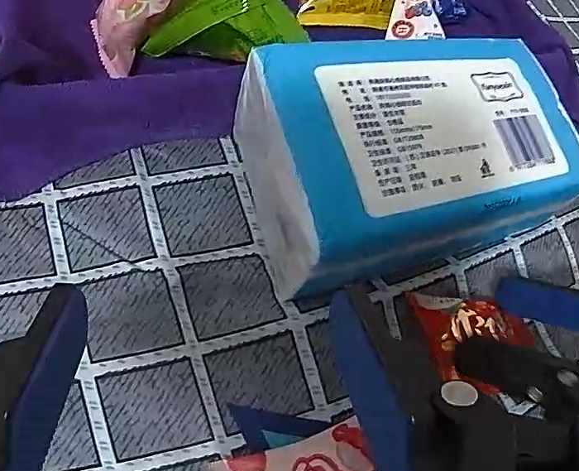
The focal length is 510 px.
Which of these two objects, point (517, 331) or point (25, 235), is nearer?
point (25, 235)

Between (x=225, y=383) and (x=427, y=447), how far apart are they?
12.5cm

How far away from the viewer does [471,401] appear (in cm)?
8.1

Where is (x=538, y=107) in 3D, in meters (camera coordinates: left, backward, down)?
(-0.121, -0.217, -0.056)

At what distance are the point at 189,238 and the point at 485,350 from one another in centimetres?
12.7

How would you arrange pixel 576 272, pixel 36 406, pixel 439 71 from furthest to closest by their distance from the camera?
pixel 576 272 > pixel 439 71 > pixel 36 406

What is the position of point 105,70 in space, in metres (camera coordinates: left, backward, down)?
(0.089, -0.226, -0.079)

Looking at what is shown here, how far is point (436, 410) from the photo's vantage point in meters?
0.080

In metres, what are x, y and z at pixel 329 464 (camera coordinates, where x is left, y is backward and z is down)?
(-0.017, -0.172, 0.083)

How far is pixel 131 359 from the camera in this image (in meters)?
0.182

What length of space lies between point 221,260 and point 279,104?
0.228 ft

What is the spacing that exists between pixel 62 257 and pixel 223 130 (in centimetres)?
9.2

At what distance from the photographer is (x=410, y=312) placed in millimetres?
215

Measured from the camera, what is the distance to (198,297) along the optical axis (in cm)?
19.8

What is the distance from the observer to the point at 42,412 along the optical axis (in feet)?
0.258

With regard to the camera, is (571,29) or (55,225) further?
(571,29)

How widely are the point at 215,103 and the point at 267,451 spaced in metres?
0.144

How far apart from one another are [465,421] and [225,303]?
0.135 m

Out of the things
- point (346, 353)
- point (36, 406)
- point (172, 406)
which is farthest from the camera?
point (172, 406)

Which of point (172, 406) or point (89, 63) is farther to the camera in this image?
point (89, 63)

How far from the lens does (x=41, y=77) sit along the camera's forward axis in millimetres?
181

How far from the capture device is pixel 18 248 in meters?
0.185

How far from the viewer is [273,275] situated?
21.1 centimetres
